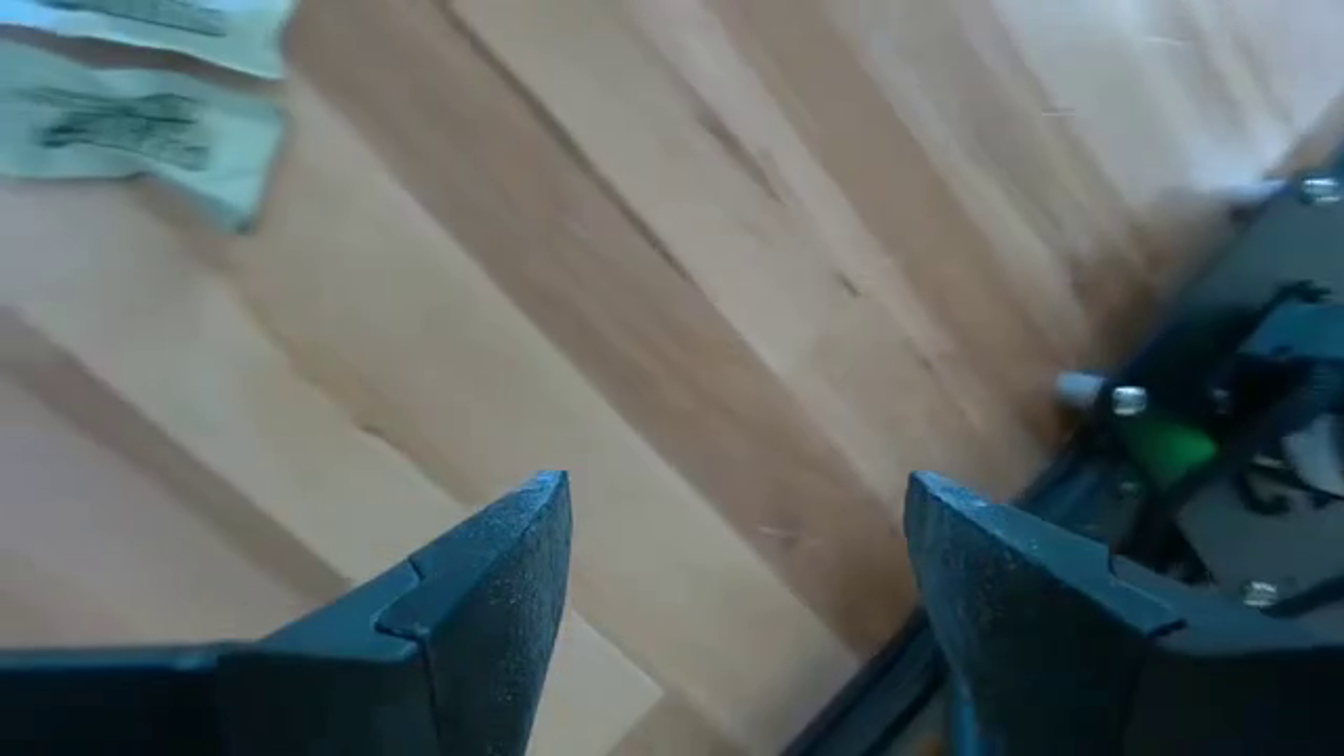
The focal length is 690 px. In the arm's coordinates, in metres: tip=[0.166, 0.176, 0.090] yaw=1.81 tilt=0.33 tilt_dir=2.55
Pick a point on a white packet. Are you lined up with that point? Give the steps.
White packet: pixel (221, 38)
Where the gripper would land: (632, 395)
Error right in the picture ≈ -0.103 m
Error up in the picture ≈ 0.093 m
Picture right, in the arm's axes = (cos(yaw), sin(yaw)) = (cos(1.81), sin(1.81)) = (-0.237, 0.972)
Picture up, in the arm's axes = (-sin(yaw), cos(yaw)) = (-0.972, -0.237)
Move = error right * picture right + error up * picture up = -0.103 * (-0.237, 0.972) + 0.093 * (-0.972, -0.237) = (-0.066, -0.122) m
Goal = tip + move = (0.166, 0.176) + (-0.066, -0.122) = (0.100, 0.054) m
Length of the move = sqrt((-0.066)^2 + (-0.122)^2) = 0.139 m
Lined up (within 0.02 m)? 0.139 >= 0.02, so no
